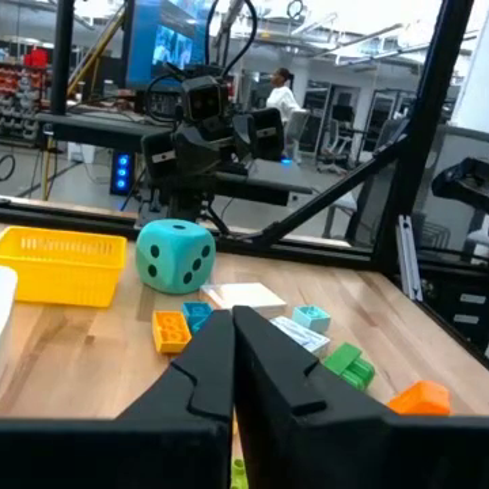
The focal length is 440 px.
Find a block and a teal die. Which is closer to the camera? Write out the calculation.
Block: at (423, 401), depth ~ 31.6 cm
Teal die: at (175, 246), depth ~ 55.0 cm
Depths: 31.6 < 55.0
Closer to the camera: block
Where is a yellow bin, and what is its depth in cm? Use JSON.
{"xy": [67, 264], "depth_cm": 47.9}
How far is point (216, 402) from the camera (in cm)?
6.2
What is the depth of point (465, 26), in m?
0.657
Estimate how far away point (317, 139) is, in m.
4.371
